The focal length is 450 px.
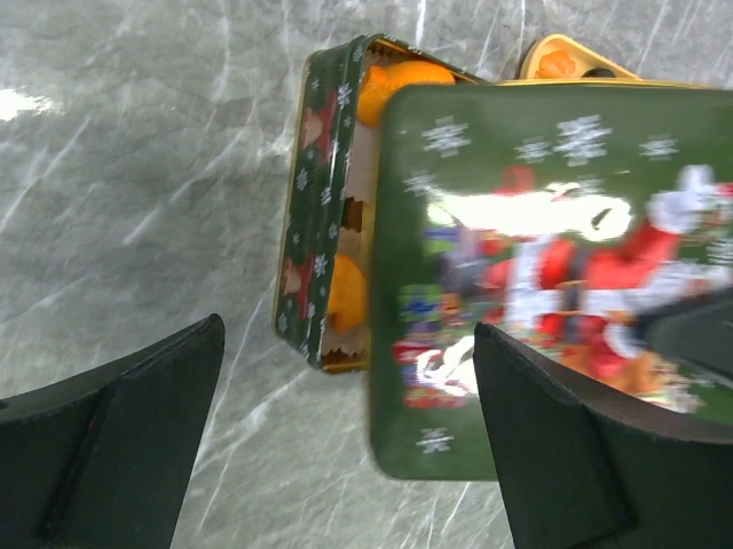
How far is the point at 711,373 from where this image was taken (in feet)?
0.579

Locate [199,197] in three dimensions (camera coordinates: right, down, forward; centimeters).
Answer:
(-8.4, -4.1, 22.7)

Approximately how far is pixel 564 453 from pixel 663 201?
134 millimetres

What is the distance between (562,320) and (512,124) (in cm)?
8.1

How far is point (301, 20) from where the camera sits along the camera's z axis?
0.771ft

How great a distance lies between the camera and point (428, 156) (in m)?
0.171

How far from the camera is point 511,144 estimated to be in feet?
0.554

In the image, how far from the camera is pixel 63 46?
18.2 cm

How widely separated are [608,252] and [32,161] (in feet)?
0.781

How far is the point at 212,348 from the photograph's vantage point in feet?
0.459

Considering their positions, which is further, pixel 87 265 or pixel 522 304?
pixel 87 265

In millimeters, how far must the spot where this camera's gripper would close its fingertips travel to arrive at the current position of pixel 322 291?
75

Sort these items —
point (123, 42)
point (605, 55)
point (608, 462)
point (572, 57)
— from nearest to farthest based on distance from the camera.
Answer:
point (608, 462), point (123, 42), point (572, 57), point (605, 55)

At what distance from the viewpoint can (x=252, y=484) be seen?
0.288 m

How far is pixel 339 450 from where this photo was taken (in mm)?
325

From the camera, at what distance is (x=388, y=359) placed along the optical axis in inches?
7.43

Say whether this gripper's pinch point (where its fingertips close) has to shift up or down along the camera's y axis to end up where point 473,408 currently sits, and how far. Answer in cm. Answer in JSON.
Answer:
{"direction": "down", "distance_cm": 3.9}

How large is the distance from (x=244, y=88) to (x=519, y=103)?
13.7cm

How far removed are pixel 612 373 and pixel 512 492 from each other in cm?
10.3

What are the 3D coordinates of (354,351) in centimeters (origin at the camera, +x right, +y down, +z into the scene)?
(-0.6, 4.5, 27.1)

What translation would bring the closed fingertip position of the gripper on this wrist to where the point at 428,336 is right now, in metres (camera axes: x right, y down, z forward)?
(0.032, 0.007, 0.036)

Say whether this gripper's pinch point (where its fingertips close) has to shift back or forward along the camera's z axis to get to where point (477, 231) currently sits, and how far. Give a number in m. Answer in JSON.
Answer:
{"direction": "forward", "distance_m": 0.026}

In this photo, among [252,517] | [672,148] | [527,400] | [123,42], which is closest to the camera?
[527,400]

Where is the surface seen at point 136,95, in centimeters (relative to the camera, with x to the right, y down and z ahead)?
(-10.3, -8.2, 20.1)

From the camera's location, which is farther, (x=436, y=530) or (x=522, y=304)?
(x=436, y=530)

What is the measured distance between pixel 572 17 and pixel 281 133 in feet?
0.900
